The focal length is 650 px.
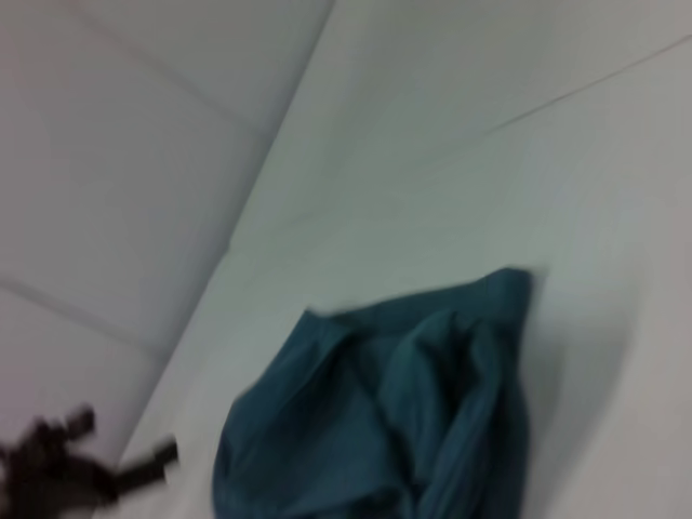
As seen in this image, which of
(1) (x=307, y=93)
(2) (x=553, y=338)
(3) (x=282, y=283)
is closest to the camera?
(2) (x=553, y=338)

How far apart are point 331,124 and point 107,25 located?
364mm

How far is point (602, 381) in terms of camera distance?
1.022ft

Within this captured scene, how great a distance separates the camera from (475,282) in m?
0.427

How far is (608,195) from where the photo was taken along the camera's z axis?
1.211ft

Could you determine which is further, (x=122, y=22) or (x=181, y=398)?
(x=122, y=22)

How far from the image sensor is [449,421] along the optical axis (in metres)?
0.321

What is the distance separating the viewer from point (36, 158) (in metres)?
0.855

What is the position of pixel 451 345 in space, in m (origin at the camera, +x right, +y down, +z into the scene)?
(0.052, 0.044, 0.344)

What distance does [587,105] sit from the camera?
424mm

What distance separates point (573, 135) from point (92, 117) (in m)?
0.702

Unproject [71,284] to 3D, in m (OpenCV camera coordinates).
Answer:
(-0.364, 0.029, 0.856)

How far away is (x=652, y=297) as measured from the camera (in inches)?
12.28

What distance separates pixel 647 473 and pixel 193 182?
2.653 ft

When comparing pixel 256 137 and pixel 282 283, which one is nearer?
pixel 282 283

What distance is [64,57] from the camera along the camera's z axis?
89.1 centimetres

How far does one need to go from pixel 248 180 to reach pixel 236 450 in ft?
2.113
